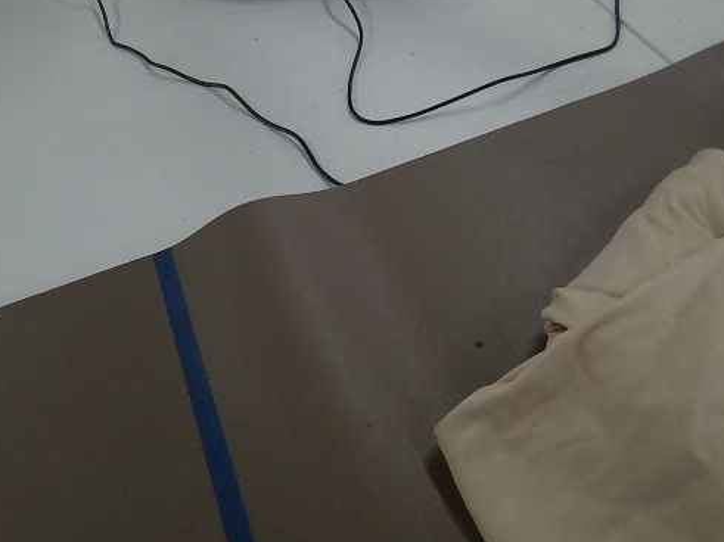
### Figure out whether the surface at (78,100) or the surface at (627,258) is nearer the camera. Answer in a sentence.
I'd say the surface at (627,258).

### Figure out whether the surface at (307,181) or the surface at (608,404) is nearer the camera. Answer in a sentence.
I'd say the surface at (608,404).

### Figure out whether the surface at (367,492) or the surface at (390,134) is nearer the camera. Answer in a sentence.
I'd say the surface at (367,492).

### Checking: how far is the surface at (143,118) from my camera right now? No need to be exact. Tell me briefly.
Estimated at 58 centimetres.

